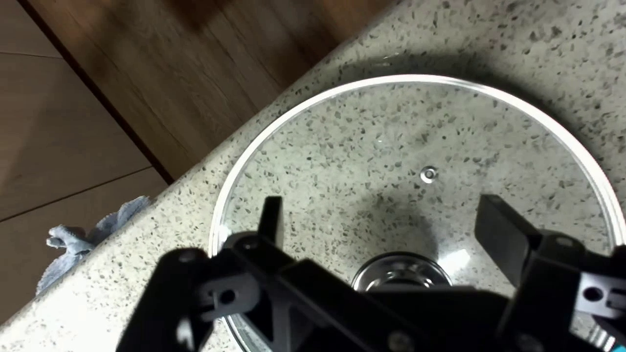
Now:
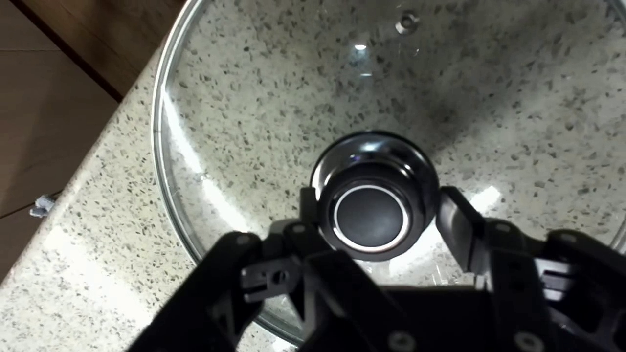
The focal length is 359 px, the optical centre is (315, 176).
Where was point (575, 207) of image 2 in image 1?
hidden
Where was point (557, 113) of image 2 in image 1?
hidden
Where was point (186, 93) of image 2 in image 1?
[249, 182]
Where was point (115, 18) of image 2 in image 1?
[123, 36]
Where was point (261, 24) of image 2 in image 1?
[325, 143]
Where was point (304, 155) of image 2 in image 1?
[341, 247]
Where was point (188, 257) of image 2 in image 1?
hidden
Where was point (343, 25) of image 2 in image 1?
[391, 156]
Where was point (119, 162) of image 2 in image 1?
[172, 226]
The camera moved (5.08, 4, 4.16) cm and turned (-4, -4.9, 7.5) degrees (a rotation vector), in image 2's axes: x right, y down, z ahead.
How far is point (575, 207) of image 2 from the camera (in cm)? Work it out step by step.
Match in image 1: hidden, so can't triangulate
Depth ≈ 18.6 cm
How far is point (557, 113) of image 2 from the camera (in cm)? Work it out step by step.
Match in image 1: hidden, so can't triangulate
Depth ≈ 17.4 cm
